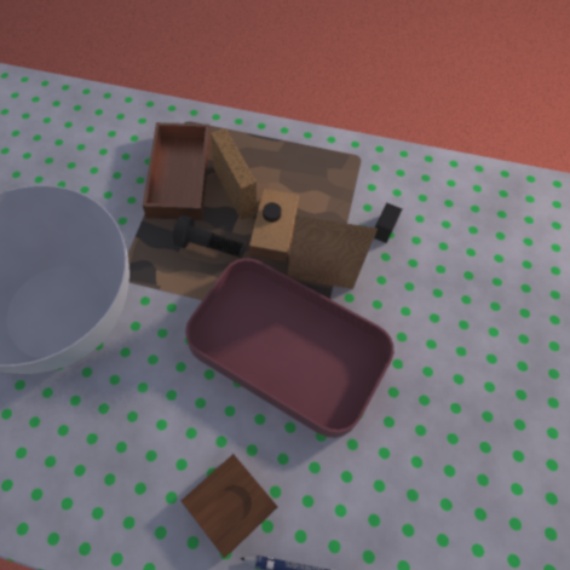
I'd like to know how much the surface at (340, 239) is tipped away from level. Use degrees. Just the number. 90
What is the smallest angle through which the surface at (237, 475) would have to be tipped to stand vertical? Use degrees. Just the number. 90
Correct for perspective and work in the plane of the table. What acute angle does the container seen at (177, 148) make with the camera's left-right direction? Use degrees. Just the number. 89
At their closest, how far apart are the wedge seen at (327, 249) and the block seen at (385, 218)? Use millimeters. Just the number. 44
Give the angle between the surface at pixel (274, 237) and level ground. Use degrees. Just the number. 0
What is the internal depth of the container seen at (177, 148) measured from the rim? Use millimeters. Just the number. 23
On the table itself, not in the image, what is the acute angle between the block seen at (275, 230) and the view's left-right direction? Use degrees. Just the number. 80
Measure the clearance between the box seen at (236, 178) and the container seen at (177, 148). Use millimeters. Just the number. 8
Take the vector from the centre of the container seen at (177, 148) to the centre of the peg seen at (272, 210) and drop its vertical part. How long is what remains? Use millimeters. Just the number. 142
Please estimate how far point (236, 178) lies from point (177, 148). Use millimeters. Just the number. 144
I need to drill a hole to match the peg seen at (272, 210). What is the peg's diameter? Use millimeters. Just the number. 23
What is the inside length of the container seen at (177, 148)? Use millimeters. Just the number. 127
